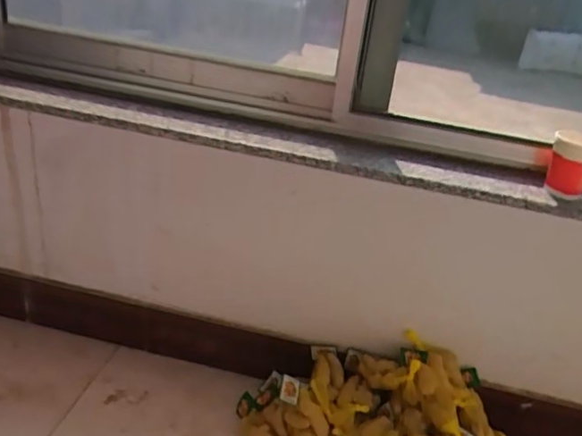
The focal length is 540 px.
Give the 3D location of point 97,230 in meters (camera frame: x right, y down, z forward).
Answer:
(-0.406, 0.027, 1.160)

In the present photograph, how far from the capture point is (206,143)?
0.905 metres

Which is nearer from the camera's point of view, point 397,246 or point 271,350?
point 397,246

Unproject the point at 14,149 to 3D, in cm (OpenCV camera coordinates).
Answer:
(-56.4, -14.0, 113.3)

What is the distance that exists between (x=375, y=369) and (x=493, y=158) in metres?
0.500

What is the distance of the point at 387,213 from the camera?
3.062 feet

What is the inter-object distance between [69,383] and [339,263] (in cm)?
64.4

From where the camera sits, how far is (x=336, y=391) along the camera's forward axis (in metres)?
1.099

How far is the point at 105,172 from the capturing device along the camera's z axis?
1.050m

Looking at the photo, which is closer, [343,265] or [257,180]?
[257,180]

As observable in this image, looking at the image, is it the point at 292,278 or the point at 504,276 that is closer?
the point at 504,276

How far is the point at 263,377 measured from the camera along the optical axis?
1.245 m

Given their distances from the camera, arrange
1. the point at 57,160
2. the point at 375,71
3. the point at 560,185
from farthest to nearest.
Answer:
the point at 57,160, the point at 375,71, the point at 560,185

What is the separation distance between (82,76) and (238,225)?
16.32 inches

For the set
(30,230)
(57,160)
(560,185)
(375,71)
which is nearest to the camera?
(560,185)

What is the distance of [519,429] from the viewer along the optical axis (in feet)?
3.809

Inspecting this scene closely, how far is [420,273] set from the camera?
1024 millimetres

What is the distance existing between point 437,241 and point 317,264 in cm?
24.6

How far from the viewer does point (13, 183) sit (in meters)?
1.177

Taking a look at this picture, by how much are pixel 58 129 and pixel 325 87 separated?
0.512 m

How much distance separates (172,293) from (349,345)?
0.406 m

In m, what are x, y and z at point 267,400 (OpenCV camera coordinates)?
(-0.047, 0.372, 1.105)

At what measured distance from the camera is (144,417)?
1127mm
